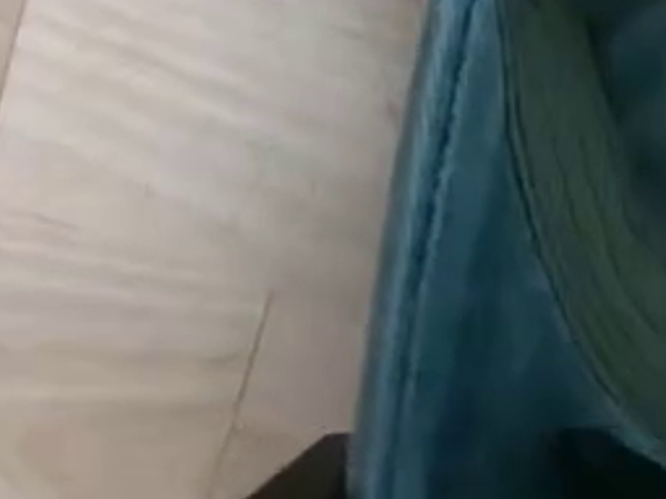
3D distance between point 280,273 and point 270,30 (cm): 3.7
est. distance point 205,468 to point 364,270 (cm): 4.0
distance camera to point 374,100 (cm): 13.2
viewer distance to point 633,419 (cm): 11.9
